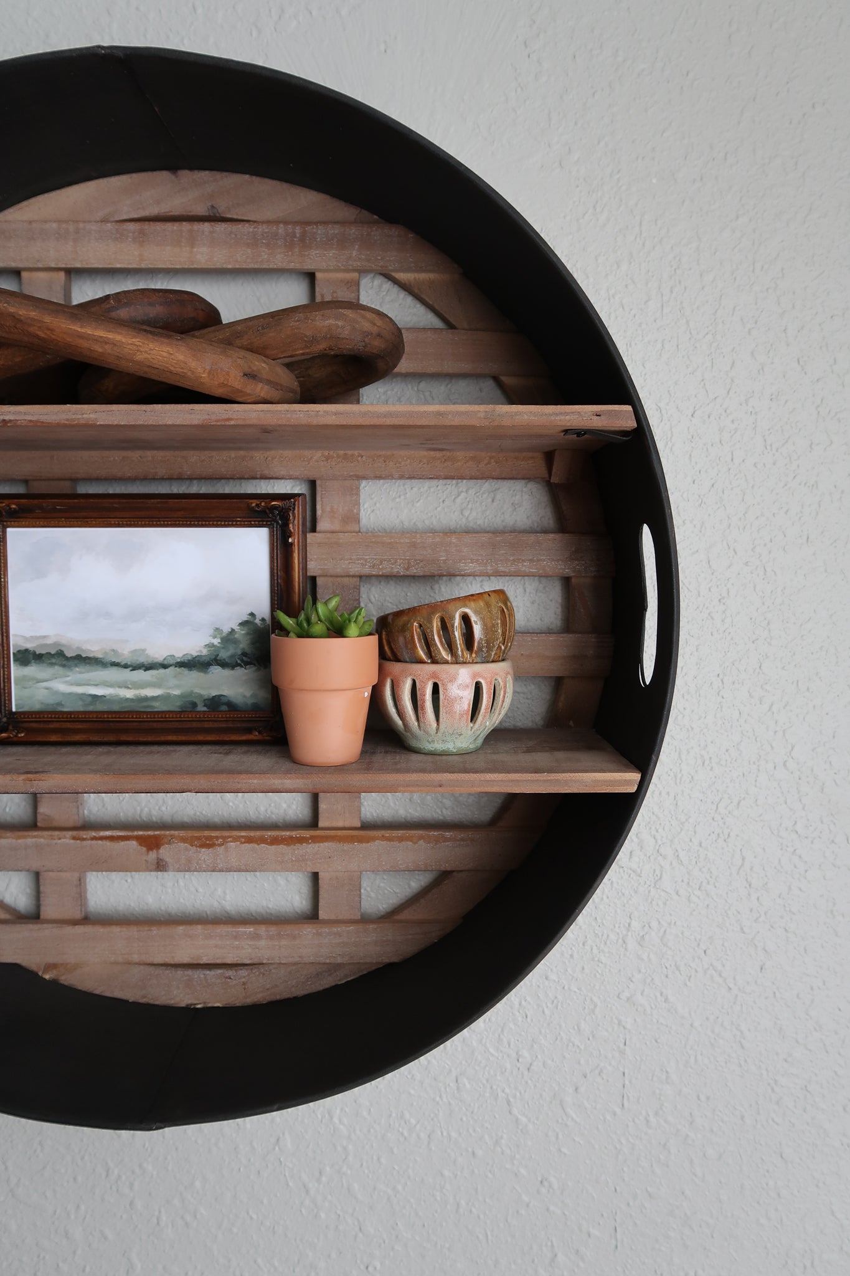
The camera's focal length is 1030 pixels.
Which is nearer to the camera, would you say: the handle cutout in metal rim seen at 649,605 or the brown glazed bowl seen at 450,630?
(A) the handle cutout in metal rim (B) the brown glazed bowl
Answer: B
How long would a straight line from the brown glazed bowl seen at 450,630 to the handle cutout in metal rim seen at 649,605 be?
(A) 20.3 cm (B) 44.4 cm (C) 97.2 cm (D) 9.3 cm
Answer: A
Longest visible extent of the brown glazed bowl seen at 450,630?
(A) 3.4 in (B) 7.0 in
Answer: A
